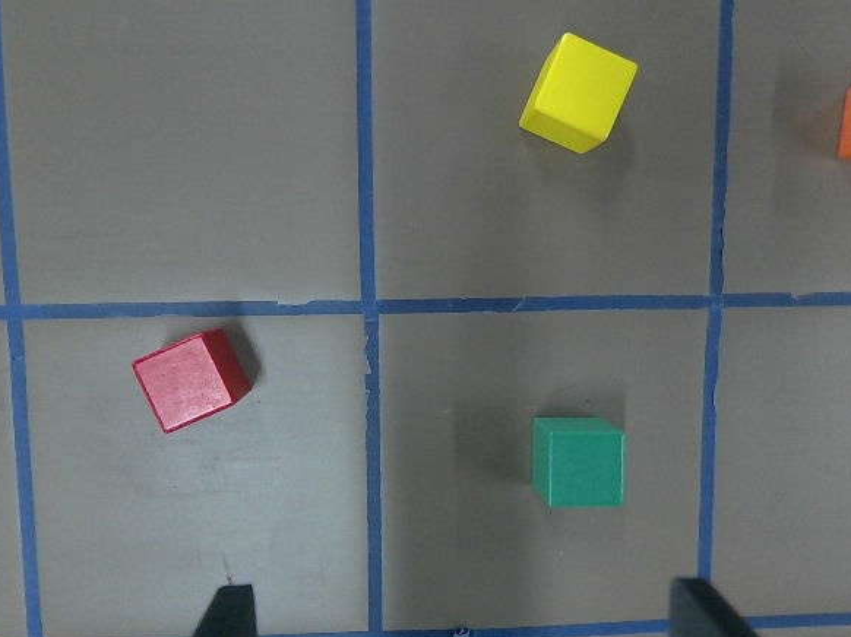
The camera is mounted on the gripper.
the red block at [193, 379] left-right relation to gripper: left
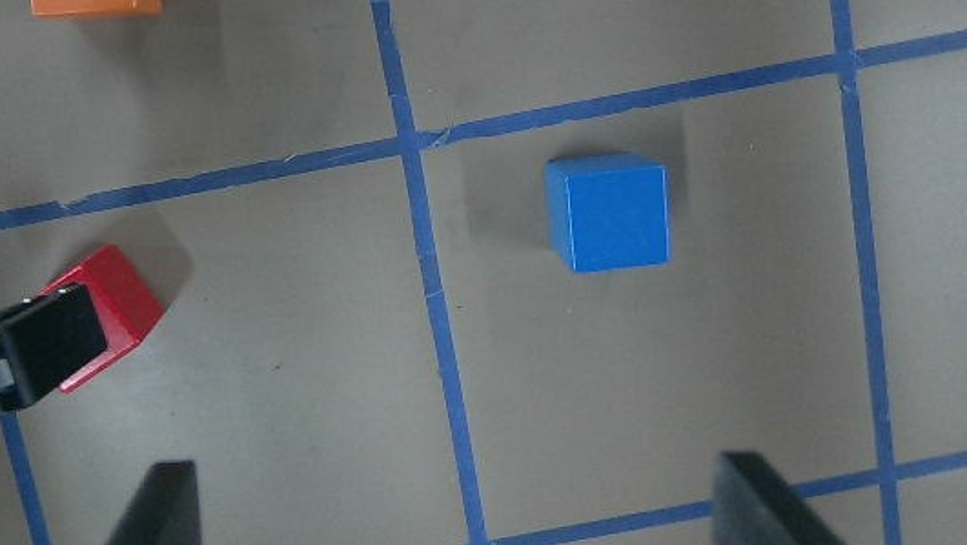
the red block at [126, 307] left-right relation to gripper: left
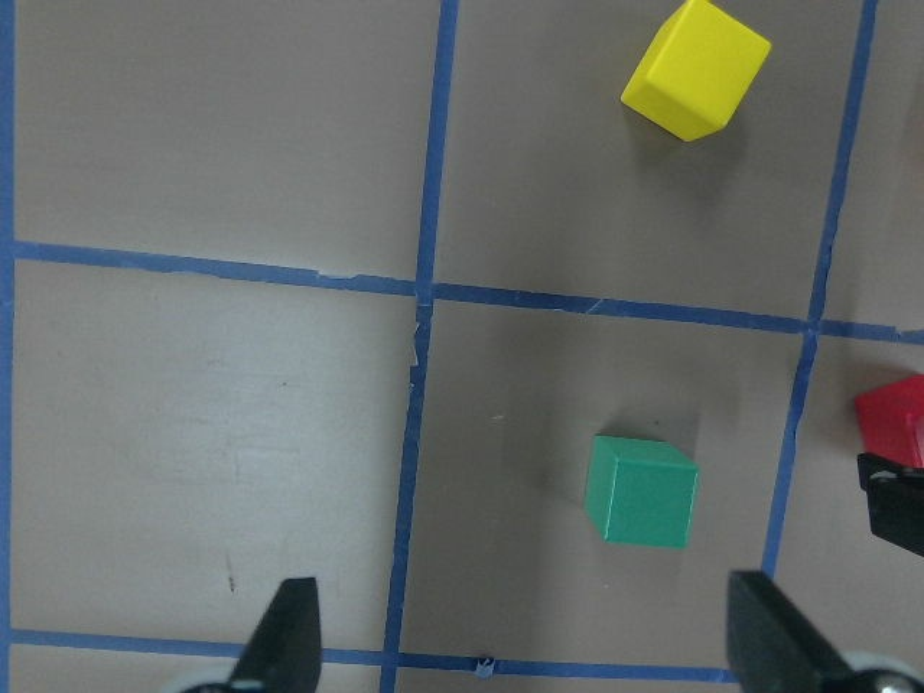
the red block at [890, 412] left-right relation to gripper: right
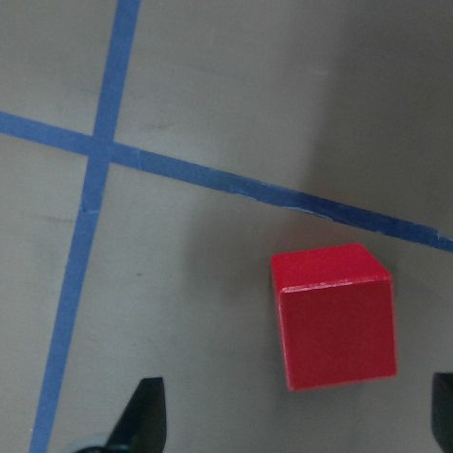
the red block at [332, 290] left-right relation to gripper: right
